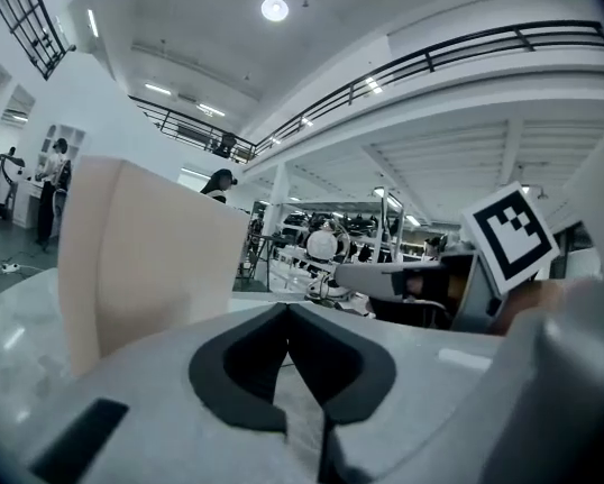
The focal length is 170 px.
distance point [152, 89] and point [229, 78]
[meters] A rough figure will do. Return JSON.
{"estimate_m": 3.62}
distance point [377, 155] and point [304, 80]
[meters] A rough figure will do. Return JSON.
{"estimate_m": 3.12}
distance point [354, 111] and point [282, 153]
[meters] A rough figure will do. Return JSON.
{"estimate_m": 1.78}
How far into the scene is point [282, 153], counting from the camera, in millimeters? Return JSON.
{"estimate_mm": 3149}
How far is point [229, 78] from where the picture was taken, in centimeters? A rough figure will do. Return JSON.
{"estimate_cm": 404}
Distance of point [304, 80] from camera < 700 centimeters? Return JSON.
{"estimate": true}
